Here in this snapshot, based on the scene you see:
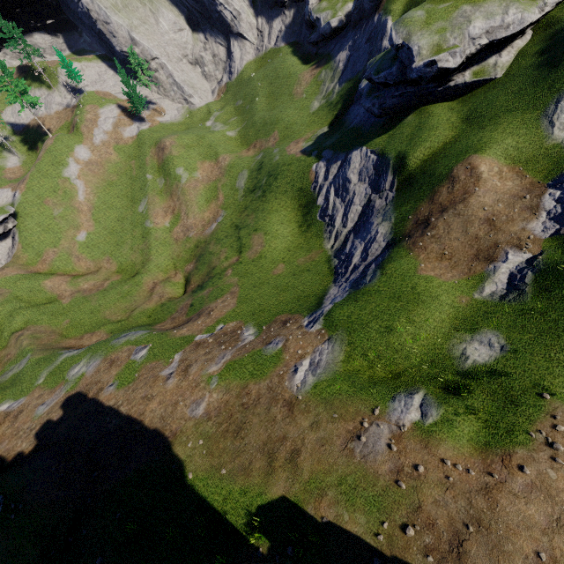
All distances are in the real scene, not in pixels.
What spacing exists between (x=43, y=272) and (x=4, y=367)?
1873cm

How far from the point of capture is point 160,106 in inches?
2451

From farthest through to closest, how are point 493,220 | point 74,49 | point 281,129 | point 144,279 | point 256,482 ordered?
point 74,49
point 281,129
point 144,279
point 493,220
point 256,482

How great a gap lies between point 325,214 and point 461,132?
15.2 m

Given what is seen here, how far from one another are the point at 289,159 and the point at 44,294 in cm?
4109

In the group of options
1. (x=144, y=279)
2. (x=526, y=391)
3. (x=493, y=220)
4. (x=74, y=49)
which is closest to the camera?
(x=526, y=391)

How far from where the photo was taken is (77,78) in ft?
190

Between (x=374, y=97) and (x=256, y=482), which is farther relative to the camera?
(x=374, y=97)

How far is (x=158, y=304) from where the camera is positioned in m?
39.1

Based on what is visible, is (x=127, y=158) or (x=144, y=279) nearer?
(x=144, y=279)

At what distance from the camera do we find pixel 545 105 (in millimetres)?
20859

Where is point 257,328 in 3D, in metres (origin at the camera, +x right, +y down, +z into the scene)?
(-2.23, 4.25, 25.91)

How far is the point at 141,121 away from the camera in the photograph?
59.1 m

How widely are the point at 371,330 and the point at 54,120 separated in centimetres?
7740

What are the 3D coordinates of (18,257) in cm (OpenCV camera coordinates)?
(-4314, -397, 4625)

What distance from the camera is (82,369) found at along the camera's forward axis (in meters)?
27.0

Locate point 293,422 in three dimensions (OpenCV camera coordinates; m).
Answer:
(0.71, 8.33, 16.72)

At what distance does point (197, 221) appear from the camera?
47.0 metres

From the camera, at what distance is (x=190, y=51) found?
209 feet

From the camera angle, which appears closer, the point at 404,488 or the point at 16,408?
the point at 404,488

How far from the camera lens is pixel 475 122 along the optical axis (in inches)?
955

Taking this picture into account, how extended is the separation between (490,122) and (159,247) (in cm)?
4453

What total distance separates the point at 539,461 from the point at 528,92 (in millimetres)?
25915
